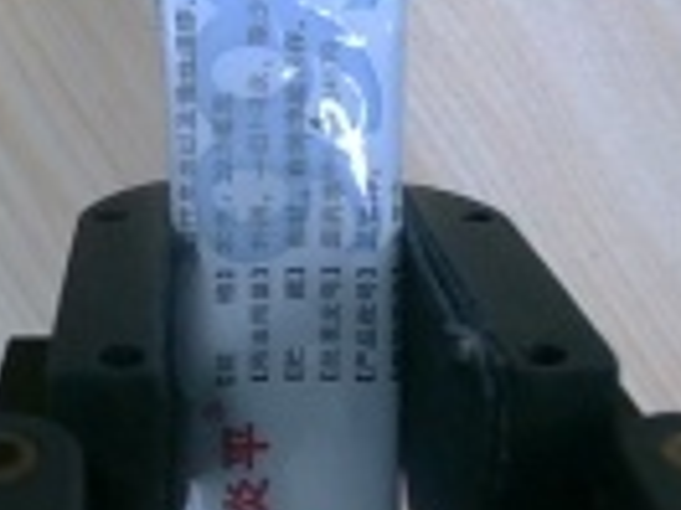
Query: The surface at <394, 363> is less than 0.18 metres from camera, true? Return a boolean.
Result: True
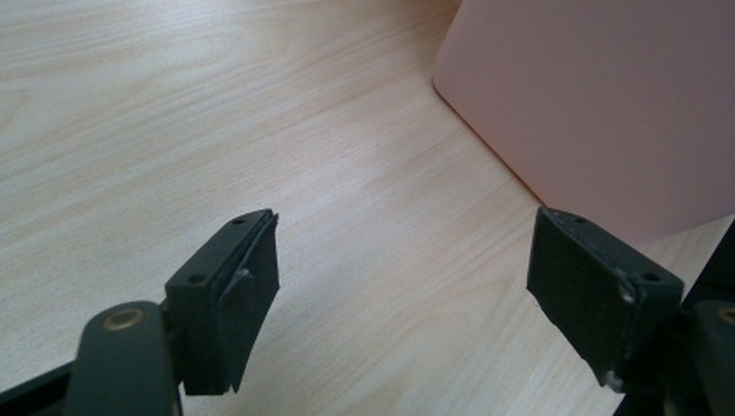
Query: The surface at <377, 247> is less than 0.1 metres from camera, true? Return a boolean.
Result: False
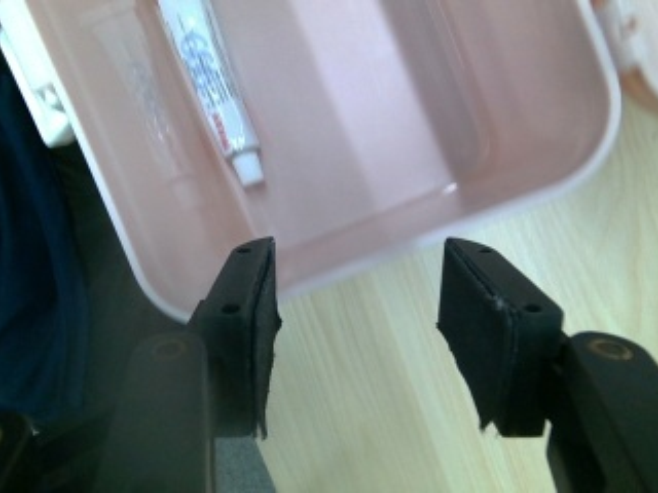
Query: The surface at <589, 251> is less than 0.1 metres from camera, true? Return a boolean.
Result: False
